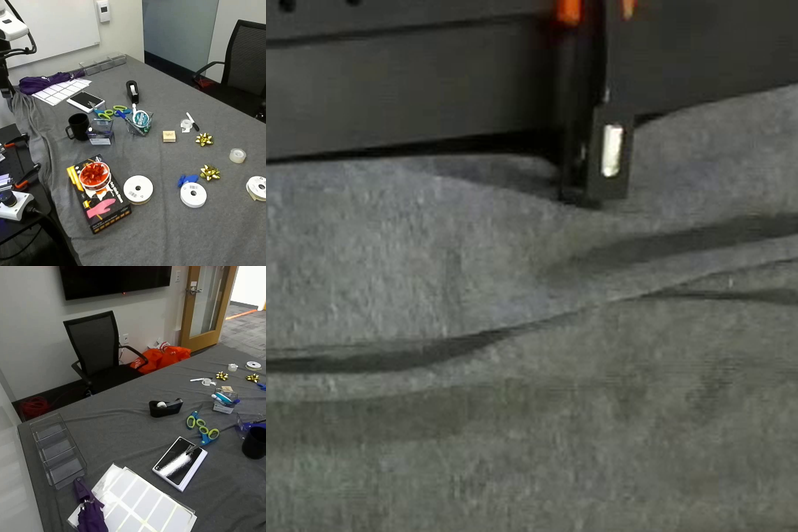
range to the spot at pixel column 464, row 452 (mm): 514
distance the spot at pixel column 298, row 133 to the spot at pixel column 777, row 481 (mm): 246
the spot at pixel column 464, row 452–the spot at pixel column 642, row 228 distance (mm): 109
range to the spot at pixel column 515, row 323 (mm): 494
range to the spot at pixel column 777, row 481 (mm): 563
